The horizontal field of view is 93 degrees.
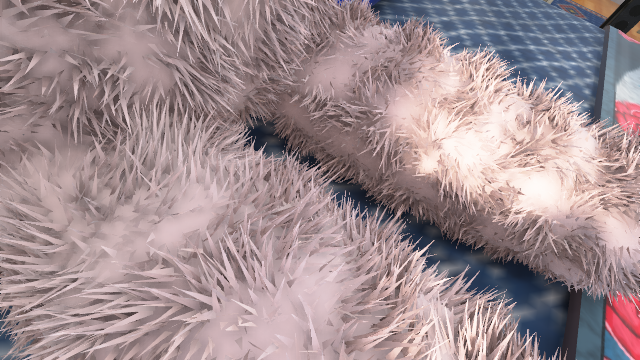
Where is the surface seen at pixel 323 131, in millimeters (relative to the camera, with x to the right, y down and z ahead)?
(4, -61, 382)

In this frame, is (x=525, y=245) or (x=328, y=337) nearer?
(x=328, y=337)

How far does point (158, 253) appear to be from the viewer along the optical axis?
0.537ft

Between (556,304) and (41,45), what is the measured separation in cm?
59.6

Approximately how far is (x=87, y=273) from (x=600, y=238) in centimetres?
47.1

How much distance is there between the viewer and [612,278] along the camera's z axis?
1.093ft

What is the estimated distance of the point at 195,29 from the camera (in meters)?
0.175

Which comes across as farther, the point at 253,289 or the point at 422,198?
the point at 422,198

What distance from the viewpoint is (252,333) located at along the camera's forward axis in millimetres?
160

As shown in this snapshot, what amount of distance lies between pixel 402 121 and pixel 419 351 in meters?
0.246

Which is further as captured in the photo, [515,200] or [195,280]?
[515,200]

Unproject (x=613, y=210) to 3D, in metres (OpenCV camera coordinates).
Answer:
(0.319, 0.033, 0.332)

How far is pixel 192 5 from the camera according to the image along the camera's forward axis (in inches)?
7.36

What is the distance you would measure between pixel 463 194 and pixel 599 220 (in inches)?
5.94

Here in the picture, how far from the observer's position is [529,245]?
376 mm

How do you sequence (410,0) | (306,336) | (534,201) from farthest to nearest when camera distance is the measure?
(410,0), (534,201), (306,336)

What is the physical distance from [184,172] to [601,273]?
1.479 feet

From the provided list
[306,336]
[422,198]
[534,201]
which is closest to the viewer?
[306,336]

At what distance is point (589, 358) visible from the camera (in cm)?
37.0

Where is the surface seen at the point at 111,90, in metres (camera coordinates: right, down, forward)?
(-0.132, -0.056, 0.193)

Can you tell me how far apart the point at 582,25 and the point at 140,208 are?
1.632 meters

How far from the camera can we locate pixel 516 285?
0.430 metres

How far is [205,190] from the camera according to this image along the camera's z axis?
0.666 feet
